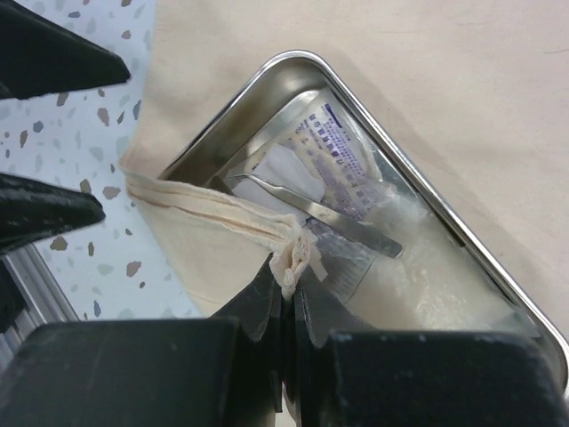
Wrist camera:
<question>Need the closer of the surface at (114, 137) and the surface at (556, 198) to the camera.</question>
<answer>the surface at (556, 198)</answer>
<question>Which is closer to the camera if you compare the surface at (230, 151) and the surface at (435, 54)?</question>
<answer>the surface at (435, 54)</answer>
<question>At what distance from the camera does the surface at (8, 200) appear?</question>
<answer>roughly 11.1 centimeters</answer>
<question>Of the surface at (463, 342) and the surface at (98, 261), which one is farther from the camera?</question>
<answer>the surface at (98, 261)</answer>
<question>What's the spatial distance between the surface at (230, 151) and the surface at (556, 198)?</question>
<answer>roughly 20.8 centimeters</answer>
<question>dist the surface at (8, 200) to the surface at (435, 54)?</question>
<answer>roughly 23.1 centimeters</answer>
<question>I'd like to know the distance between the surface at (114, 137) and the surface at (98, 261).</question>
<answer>roughly 11.9 centimeters</answer>
